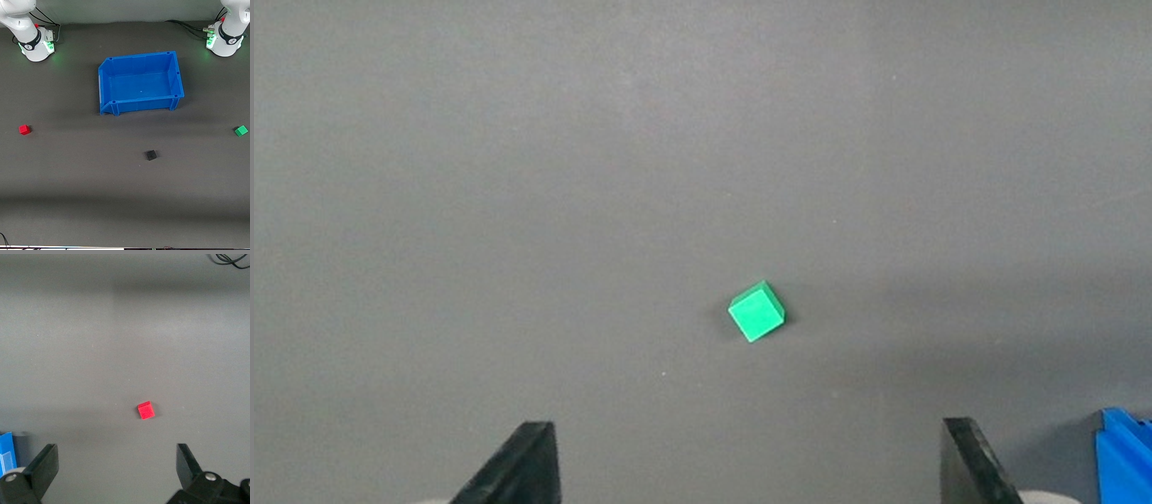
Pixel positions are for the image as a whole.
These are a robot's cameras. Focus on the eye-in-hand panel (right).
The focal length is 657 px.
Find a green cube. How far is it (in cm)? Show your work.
Position in the image: (757, 310)
Edge pixels: (743, 291), (772, 333)
Size in the image = √((772 - 743)² + (333 - 291)²) = 51 px
Physical size ≈ 4.4 cm
Distance = focal length · physical size / size in the image = 657 · 4.4 / 51 = 56.7 cm
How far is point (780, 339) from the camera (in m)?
0.60
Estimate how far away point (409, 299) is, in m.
0.61
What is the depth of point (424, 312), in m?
0.61
